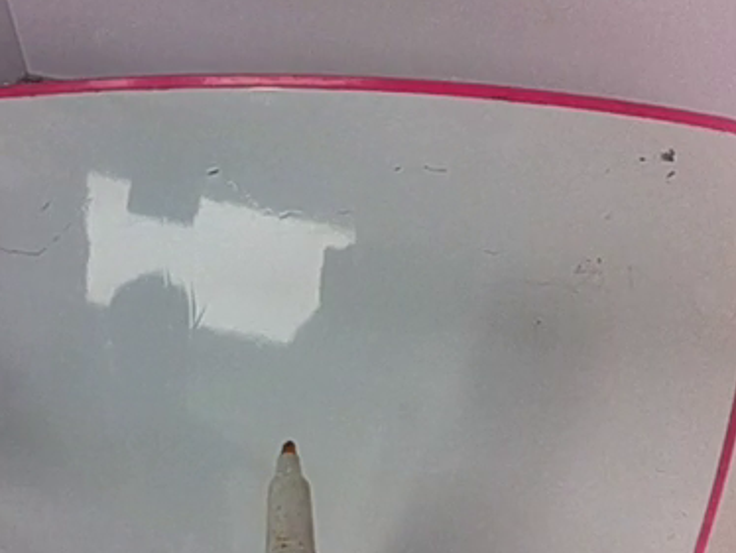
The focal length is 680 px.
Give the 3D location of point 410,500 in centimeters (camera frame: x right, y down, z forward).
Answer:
(2.0, 9.7, 28.3)

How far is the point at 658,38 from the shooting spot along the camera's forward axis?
0.510 metres

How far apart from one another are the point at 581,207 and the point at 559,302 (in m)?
0.039

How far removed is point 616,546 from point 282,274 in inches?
7.75

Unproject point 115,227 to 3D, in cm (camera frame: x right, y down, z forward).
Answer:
(-10.0, -2.1, 25.7)

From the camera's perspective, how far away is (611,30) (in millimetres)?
525

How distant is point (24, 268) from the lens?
0.266m

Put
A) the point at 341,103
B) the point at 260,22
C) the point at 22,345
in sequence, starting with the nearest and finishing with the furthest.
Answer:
the point at 341,103 → the point at 22,345 → the point at 260,22

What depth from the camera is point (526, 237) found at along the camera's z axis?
0.261 meters

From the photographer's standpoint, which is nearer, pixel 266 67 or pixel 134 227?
pixel 134 227

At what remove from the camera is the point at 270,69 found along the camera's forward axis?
70.2 cm

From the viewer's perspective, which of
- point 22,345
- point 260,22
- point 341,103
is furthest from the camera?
point 260,22

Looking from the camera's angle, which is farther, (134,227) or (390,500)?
(390,500)

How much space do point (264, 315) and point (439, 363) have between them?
0.238 ft

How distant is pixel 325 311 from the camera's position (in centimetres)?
26.5

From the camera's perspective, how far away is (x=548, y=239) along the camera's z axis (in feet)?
0.856

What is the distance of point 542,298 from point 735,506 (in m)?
0.284

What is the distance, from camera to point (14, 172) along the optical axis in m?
0.262

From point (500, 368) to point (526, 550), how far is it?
0.293ft

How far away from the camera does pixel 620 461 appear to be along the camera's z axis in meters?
0.282

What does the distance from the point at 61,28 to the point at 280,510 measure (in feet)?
2.792

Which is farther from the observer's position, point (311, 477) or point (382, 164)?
point (311, 477)

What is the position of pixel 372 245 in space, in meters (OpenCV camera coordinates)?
(0.002, -0.012, 0.259)
